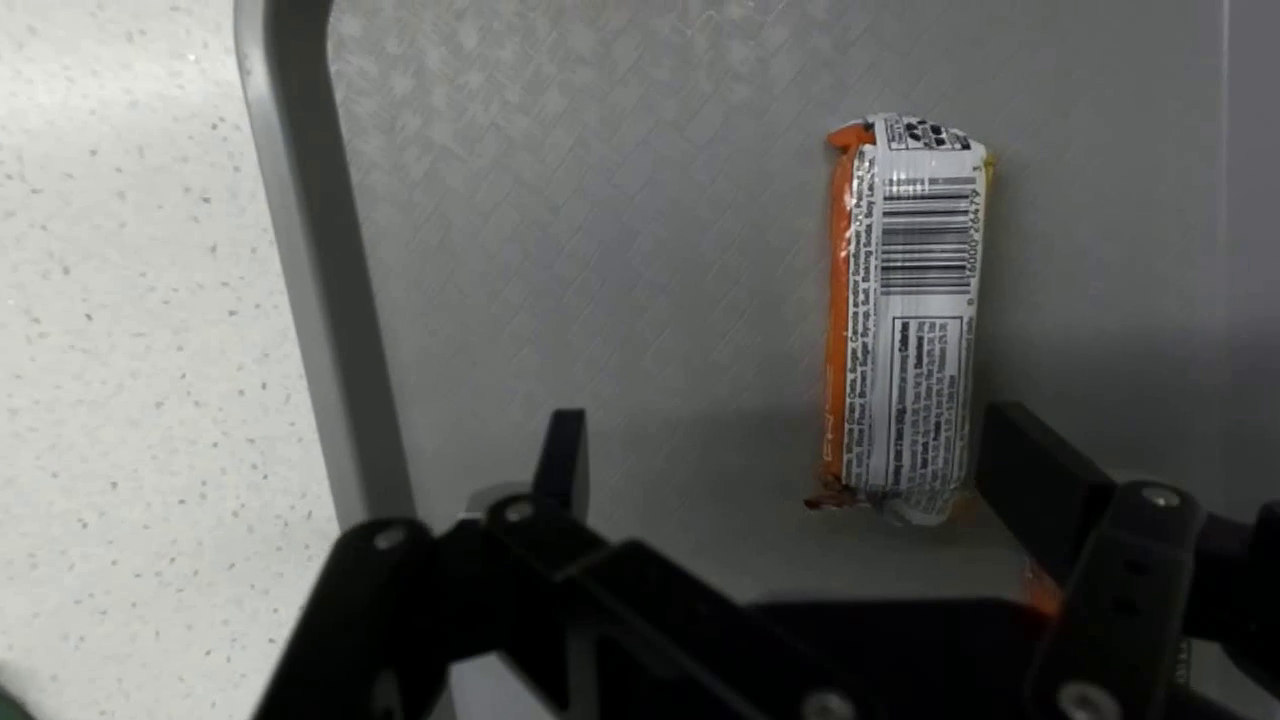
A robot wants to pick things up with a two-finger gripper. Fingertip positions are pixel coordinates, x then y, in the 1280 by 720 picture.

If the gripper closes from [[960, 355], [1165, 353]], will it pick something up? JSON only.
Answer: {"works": false, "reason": "finger_hits_object"}

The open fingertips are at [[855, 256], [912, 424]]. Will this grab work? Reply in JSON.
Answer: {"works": false, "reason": "too_narrow"}

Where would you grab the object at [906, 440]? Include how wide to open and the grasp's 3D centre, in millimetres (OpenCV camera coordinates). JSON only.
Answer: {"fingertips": [[787, 332], [986, 339]], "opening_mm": 61, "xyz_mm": [74, -5, 226]}

